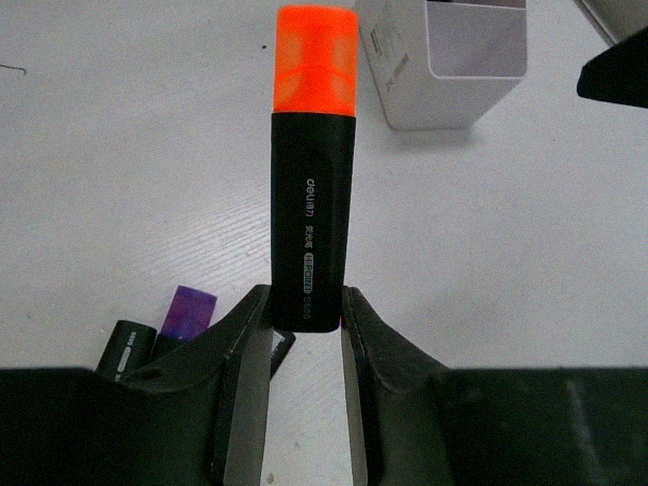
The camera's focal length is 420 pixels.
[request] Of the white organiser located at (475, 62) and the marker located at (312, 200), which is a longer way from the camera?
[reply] The white organiser
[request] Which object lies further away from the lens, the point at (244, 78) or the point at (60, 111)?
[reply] The point at (244, 78)
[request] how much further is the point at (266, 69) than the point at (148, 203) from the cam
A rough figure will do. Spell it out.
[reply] Six centimetres
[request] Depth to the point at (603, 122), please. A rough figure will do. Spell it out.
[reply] Forty-five centimetres
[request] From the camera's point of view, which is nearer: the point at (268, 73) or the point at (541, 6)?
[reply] The point at (268, 73)
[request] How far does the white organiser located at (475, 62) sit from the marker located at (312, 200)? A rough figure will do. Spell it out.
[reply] Thirty-one centimetres
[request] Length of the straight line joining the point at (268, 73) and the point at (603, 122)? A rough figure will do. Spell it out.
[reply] Thirty-seven centimetres
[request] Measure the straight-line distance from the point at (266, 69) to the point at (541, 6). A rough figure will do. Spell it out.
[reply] Thirty-six centimetres
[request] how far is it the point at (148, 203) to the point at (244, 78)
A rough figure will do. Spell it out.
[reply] Thirteen centimetres
